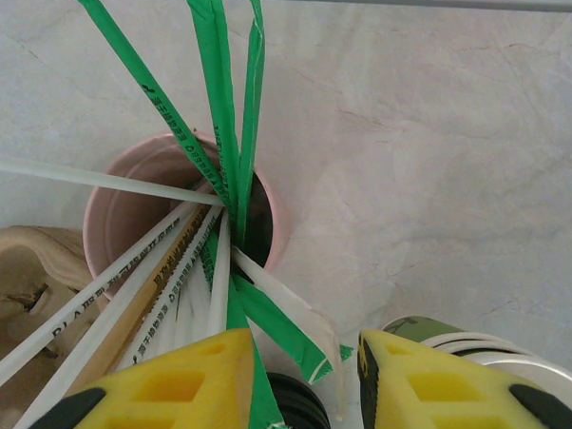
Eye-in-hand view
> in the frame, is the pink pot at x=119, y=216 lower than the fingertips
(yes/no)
no
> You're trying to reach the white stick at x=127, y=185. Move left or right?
left
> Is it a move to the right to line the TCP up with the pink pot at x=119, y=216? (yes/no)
no
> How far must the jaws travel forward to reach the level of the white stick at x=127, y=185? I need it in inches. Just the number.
4.2
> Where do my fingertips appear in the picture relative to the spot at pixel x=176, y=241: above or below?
below
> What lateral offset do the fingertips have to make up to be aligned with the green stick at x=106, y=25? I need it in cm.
left: 7.0
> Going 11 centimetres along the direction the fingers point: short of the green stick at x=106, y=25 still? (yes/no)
no
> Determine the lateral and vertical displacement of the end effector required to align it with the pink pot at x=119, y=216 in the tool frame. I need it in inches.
left: 3.9, then down: 0.8
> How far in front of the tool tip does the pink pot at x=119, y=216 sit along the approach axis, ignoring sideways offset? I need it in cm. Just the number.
11.0
